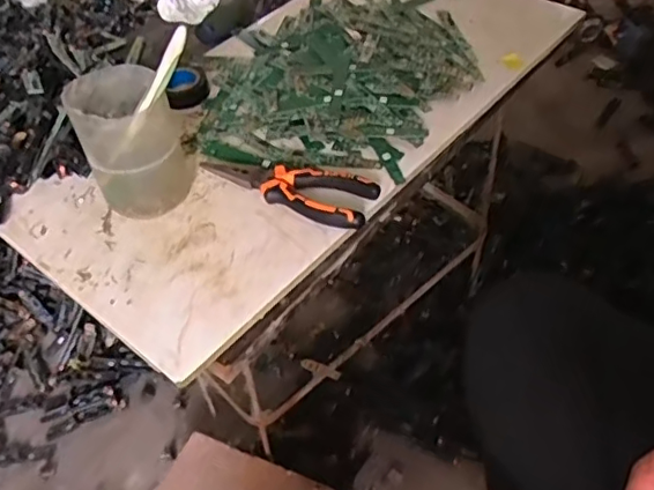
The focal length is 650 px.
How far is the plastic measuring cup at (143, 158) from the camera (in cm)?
53.6
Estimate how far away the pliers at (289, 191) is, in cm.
56.6
